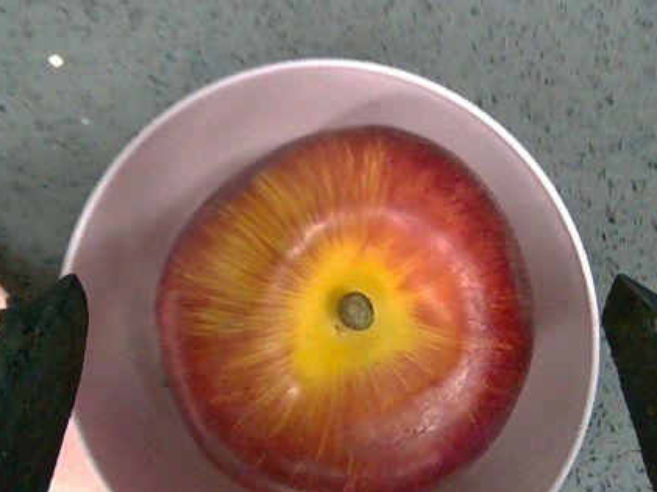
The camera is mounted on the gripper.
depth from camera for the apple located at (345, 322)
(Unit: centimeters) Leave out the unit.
11.1
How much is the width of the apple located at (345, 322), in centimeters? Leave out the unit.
7.0
